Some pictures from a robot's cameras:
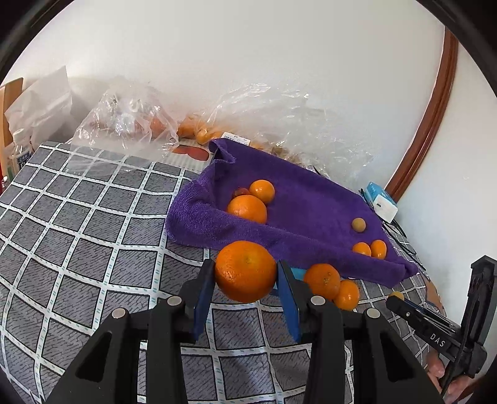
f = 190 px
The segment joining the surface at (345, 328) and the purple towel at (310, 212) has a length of 25.0 centimeters.
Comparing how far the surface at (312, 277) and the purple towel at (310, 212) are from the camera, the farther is the purple towel at (310, 212).
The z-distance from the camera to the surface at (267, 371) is 10.1 centimeters.
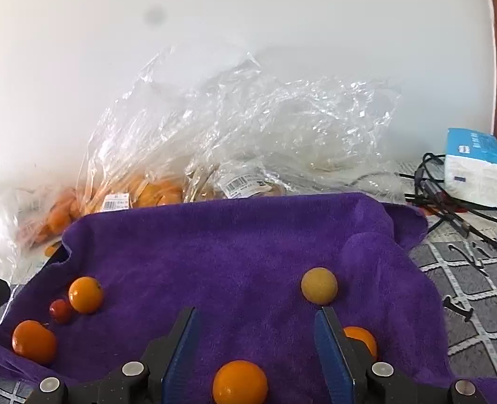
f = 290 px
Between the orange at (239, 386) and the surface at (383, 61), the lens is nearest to the orange at (239, 386).
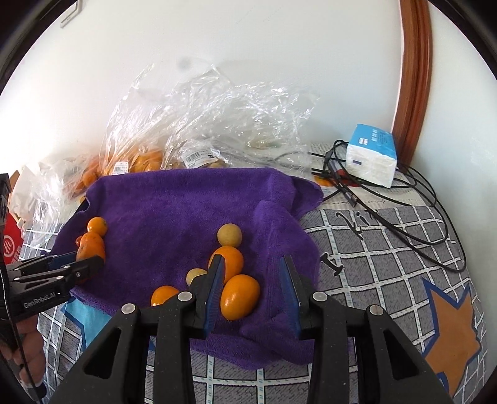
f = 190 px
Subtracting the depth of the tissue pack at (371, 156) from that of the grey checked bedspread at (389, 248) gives -6.1 centimeters.
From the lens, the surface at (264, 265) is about 17.2 centimeters away.
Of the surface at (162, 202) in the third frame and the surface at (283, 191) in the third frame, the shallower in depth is the surface at (283, 191) in the third frame.
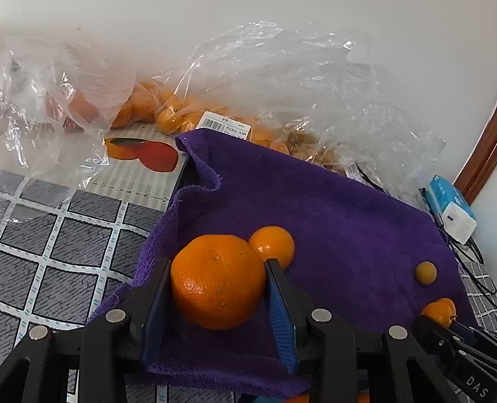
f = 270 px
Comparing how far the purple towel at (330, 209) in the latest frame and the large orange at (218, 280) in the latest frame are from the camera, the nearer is the large orange.
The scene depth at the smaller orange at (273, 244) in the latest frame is 17.5 centimeters.
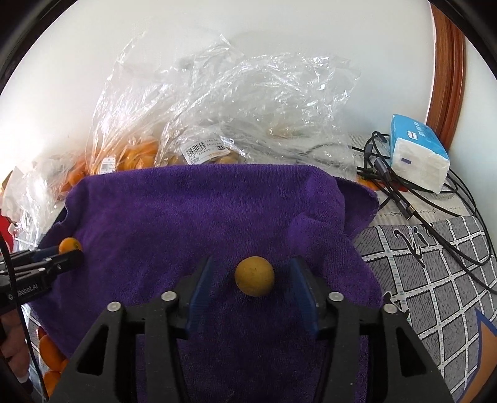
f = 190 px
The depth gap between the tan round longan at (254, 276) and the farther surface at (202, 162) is 9.3 centimeters.
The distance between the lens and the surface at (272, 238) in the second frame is 27.3 centimeters.
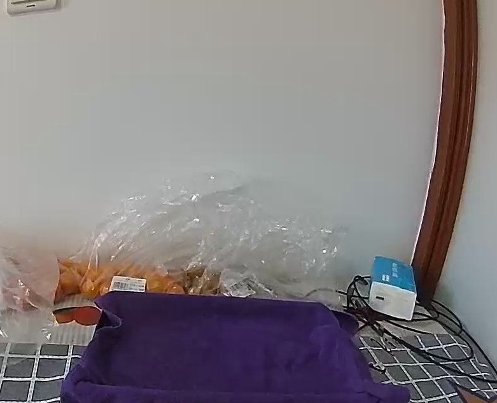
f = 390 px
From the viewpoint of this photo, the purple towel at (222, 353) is 48.2 centimeters away.
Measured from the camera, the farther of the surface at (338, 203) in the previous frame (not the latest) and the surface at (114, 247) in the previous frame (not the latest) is the surface at (114, 247) in the previous frame (not the latest).
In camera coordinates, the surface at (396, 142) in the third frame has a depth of 35.2 centimeters.
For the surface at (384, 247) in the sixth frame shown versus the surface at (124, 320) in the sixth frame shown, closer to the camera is the surface at (124, 320) in the sixth frame shown.
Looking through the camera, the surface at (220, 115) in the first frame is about 35.7 centimeters away.
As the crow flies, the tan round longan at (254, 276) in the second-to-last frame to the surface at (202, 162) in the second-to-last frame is 14.5 centimeters.
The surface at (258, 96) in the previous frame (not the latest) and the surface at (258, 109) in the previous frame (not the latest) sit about 1.9 centimeters from each other.
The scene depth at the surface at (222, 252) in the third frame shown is 17.2 centimeters.
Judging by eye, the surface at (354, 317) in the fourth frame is 18.4 centimeters from the camera.
